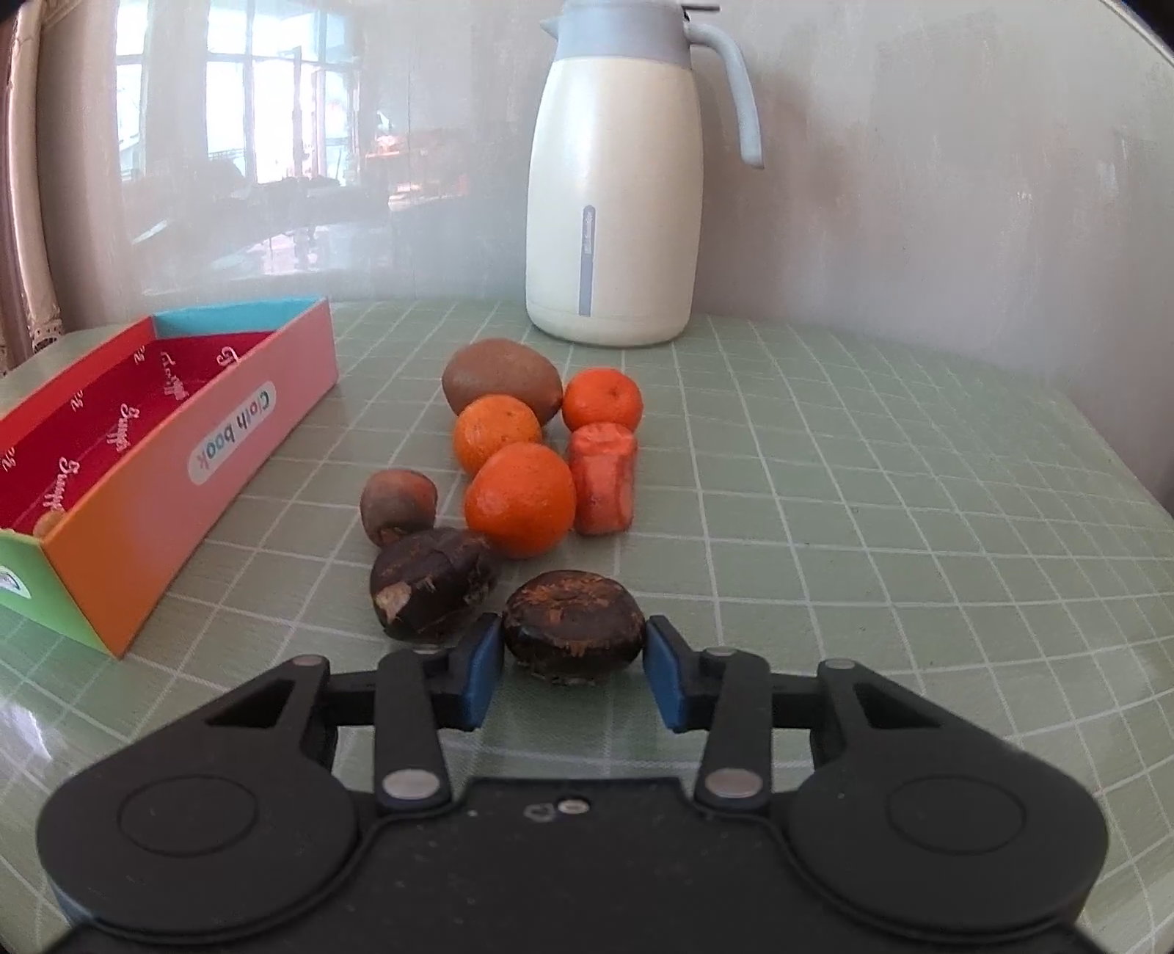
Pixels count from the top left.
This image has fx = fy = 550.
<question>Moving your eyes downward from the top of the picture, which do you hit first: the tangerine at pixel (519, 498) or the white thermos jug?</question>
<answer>The white thermos jug</answer>
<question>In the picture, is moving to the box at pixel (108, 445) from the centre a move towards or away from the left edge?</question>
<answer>Towards</answer>
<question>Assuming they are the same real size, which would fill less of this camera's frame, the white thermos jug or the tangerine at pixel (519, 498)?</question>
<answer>The white thermos jug</answer>
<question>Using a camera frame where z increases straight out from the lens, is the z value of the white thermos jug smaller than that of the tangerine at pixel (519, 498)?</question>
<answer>No</answer>
